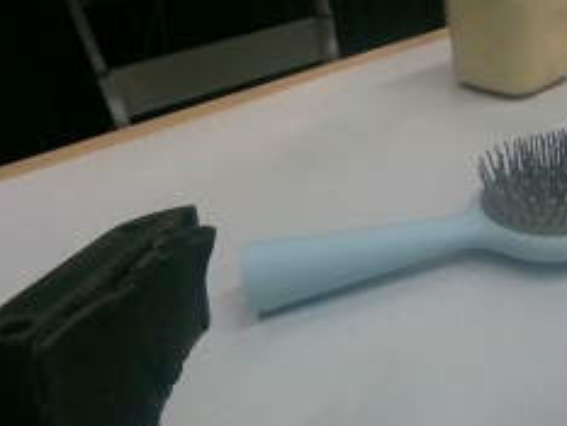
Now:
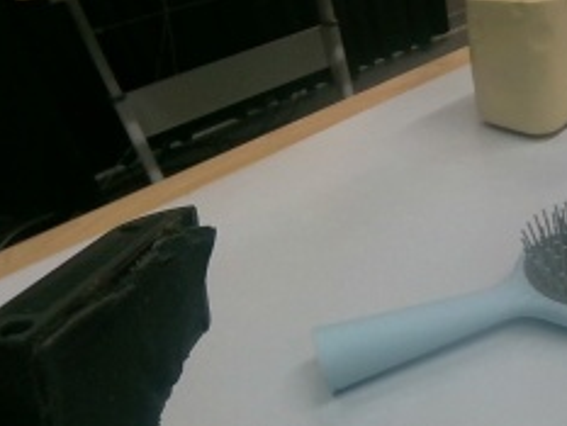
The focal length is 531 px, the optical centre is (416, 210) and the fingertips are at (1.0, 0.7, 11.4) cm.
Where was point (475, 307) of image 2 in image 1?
[421, 232]
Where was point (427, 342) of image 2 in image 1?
[365, 265]
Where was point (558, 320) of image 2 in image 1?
[512, 251]
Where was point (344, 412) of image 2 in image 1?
[267, 335]
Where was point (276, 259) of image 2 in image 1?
[226, 193]
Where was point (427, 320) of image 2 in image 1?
[367, 242]
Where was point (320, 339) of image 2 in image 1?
[245, 255]
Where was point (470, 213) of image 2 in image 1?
[434, 159]
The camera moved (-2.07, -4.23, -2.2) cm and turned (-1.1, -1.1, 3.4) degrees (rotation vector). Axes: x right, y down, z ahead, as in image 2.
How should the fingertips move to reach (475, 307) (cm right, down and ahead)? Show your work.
Match in image 1: (421, 232)
Lens distortion: small
Without the rotation = (421, 232) rotated by (1.1, 1.1, -3.4) degrees = (432, 221)
Parallax in y = 221 - 307 = -86 px
Pixels from centre = 221 - 210 = 11 px
Depth = (focal length · move down - pixels from centre · move ahead) / parallax = (531 · (-4.23) - 11 · (-2.2)) / (-86) = (-2246.13 - (-24.2)) / (-86) = -2221.93 / (-86) = 25.8 cm
Right of the camera = (x - centre x) · depth / focal length = (475 - 416) · 25.8 / 531 = 2.9 cm
Down from the camera = (y - centre y) · depth / focal length = (307 - 210) · 25.8 / 531 = 4.7 cm
From the fingertips = (right, down, depth) - fingertips = (2.9, 4.7, 25.8) - (1.0, 0.7, 11.4) = (1.9, 4.0, 14.4) cm
Would the fingertips close on that exact spot? no
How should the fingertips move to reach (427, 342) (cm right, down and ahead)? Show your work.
Match in image 1: (365, 265)
Lens distortion: small
Without the rotation = (365, 265) rotated by (1.1, 1.1, -3.4) degrees = (378, 257)
Parallax in y = 257 - 342 = -85 px
Pixels from centre = 257 - 210 = 47 px
Depth = (focal length · move down - pixels from centre · move ahead) / parallax = (531 · (-4.23) - 47 · (-2.2)) / (-85) = (-2246.13 - (-103.4)) / (-85) = -2142.73 / (-85) = 25.2 cm
Right of the camera = (x - centre x) · depth / focal length = (427 - 416) · 25.2 / 531 = 0.5 cm
Down from the camera = (y - centre y) · depth / focal length = (342 - 210) · 25.2 / 531 = 6.3 cm
From the fingertips = (right, down, depth) - fingertips = (0.5, 6.3, 25.2) - (1.0, 0.7, 11.4) = (-0.5, 5.6, 13.8) cm
Would the fingertips close on that exact spot? no
